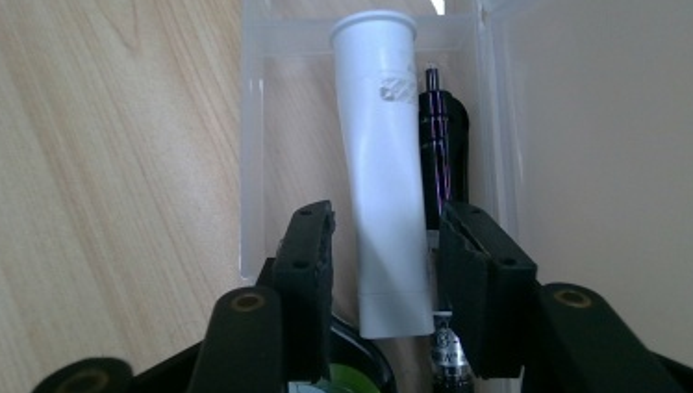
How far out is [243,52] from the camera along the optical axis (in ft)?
0.460

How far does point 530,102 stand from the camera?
13.6 centimetres

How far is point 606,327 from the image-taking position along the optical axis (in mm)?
60

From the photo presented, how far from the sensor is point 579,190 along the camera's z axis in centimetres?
13.2

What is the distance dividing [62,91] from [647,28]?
204 mm

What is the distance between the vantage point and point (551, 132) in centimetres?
13.4

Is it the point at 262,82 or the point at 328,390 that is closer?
the point at 328,390

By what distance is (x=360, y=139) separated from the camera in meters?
0.096

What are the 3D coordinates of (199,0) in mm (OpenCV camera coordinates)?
(-52, -69, 144)

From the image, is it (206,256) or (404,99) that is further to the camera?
(206,256)

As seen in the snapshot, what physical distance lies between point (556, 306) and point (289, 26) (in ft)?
0.397

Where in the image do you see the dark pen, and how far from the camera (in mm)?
[443,167], 123 mm

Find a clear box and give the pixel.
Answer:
(249, 149)

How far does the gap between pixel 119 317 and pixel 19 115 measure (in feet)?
0.255

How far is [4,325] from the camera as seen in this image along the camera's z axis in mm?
130

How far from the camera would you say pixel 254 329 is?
0.062 metres

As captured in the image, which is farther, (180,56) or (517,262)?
(180,56)

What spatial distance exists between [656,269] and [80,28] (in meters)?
0.212

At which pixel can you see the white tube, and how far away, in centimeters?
(386, 167), 9.4 centimeters

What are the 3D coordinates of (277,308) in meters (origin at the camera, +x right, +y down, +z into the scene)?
(-0.011, 0.019, 0.066)
